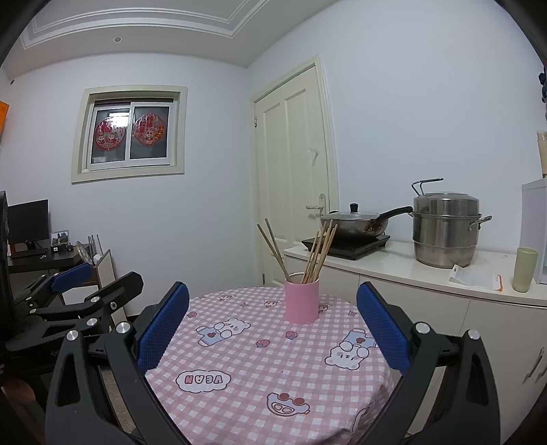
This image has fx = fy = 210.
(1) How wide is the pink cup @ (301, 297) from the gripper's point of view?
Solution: approximately 0.080 meters
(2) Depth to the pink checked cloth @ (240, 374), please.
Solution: approximately 0.296 meters
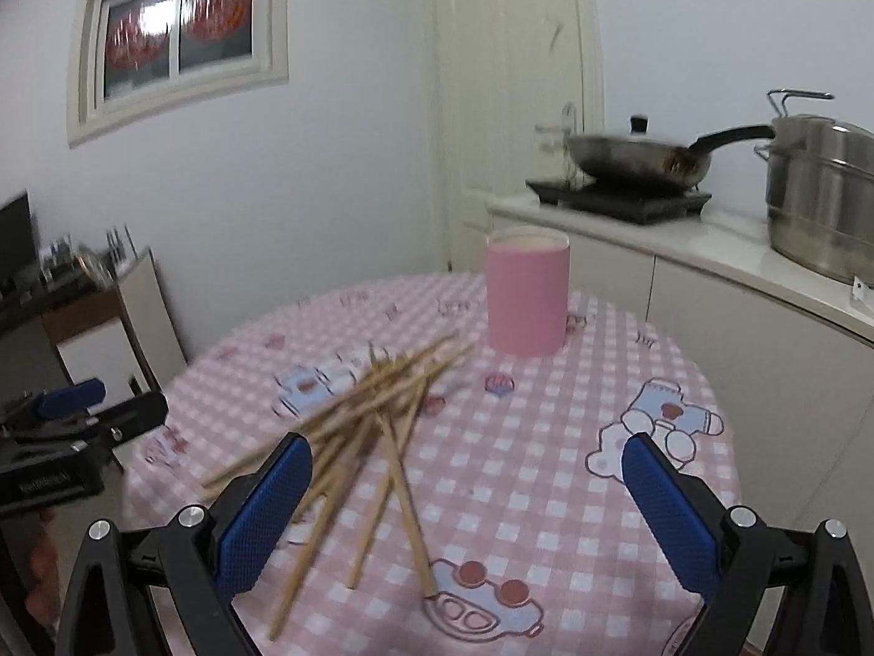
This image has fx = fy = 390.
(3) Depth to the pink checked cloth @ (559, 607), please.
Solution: approximately 0.154 meters
